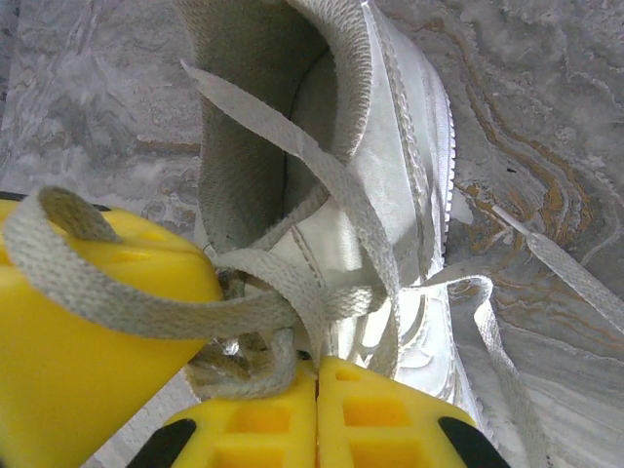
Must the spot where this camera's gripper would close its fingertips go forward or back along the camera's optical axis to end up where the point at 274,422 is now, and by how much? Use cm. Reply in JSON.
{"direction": "back", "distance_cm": 2.1}

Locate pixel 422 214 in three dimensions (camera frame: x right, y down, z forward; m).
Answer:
(0.031, -0.006, 0.108)

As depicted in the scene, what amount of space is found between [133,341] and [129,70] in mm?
331

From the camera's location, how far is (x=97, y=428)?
58 millimetres

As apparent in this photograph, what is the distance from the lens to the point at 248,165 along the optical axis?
0.442ft

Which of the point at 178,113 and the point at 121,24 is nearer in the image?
the point at 178,113

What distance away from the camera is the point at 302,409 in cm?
6.7

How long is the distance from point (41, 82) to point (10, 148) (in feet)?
0.291

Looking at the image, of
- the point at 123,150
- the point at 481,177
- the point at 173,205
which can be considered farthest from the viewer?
the point at 123,150

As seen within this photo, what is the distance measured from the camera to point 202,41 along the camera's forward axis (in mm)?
115

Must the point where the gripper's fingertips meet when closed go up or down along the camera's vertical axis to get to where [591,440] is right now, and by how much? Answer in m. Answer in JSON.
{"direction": "down", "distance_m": 0.040}

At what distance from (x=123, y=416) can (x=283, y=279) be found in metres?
0.035

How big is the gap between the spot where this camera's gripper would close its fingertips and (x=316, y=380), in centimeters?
1.5

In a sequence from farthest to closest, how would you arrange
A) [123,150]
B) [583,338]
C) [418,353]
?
[123,150] > [583,338] > [418,353]

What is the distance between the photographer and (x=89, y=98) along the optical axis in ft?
1.154

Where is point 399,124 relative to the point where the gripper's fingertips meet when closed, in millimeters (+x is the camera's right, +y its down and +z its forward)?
(22, -65, 10)

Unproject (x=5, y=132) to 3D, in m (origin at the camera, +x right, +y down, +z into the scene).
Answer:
(-0.363, -0.121, 0.444)

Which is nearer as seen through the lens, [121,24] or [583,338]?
[583,338]

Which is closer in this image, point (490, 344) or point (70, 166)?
point (490, 344)

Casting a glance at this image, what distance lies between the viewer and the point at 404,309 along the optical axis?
0.334 feet

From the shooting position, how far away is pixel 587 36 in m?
0.153

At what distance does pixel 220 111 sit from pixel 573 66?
143 millimetres

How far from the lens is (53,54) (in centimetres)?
39.9

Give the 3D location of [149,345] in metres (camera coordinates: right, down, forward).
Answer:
(-0.027, 0.018, 0.062)

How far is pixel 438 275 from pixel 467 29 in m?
0.131

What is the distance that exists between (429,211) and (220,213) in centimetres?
6.6

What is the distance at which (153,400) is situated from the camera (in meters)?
0.265
